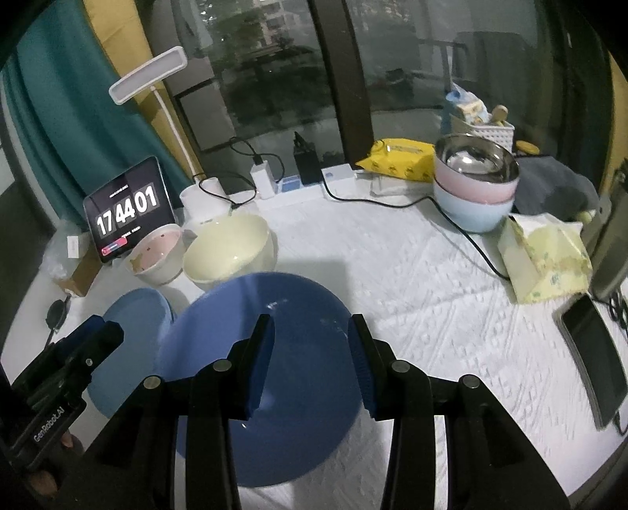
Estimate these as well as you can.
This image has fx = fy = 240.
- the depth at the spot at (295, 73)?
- 56.9 in
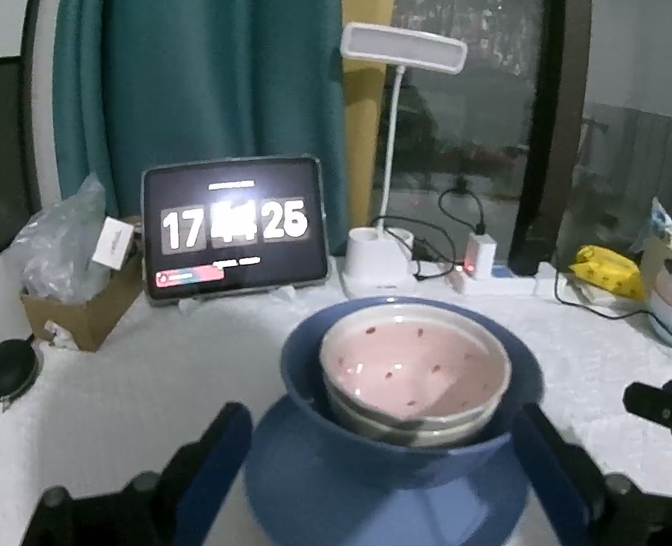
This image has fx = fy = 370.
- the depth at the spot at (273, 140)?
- 19.1 in
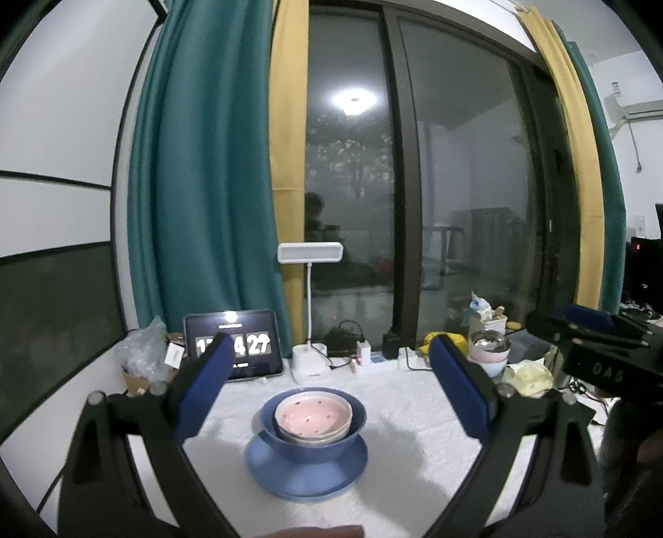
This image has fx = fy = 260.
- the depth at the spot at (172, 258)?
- 22.8 in
